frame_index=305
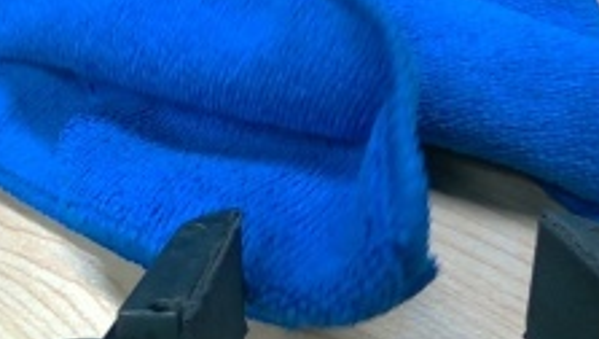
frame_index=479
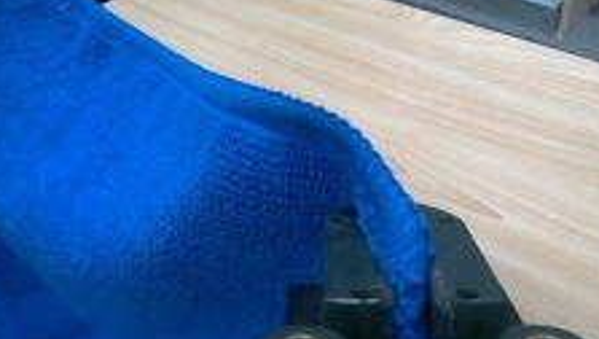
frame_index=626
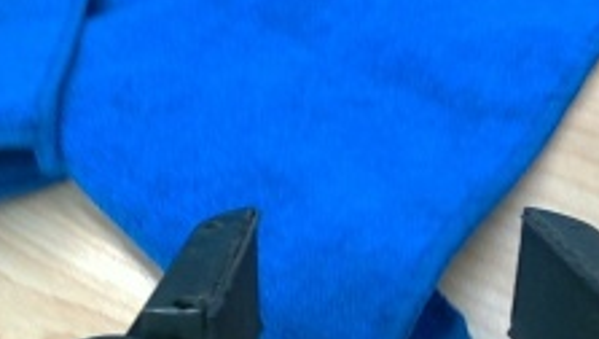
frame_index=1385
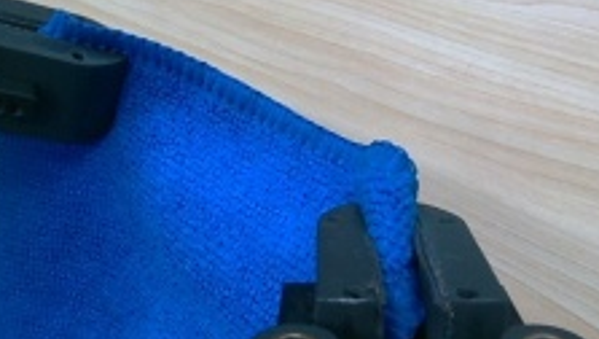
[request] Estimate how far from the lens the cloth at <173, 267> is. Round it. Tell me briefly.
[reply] Around 12 centimeters.
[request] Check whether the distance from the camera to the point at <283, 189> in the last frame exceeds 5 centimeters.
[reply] yep
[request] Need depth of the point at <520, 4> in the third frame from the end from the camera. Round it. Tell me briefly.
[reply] About 157 centimeters from the camera.
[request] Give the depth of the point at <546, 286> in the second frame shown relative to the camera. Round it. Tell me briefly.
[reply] 30 centimeters.
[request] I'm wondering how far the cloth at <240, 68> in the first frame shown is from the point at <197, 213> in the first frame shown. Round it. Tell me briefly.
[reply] ~4 centimeters
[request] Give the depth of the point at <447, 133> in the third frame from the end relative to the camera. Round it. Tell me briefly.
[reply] Depth: 41 centimeters.
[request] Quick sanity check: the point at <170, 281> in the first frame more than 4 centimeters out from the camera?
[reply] yep
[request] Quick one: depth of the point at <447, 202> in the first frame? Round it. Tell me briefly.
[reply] It's roughly 15 centimeters from the lens.
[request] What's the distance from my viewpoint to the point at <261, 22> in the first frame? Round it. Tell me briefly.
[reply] It's roughly 14 centimeters from the lens.
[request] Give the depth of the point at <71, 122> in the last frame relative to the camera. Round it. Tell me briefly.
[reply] 13 centimeters from the camera.
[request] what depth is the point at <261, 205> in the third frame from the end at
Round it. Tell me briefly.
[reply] Around 14 centimeters.
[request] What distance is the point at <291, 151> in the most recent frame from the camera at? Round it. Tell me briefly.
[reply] Roughly 11 centimeters from the viewpoint.
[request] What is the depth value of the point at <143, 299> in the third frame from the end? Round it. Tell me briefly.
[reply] 17 centimeters or so.
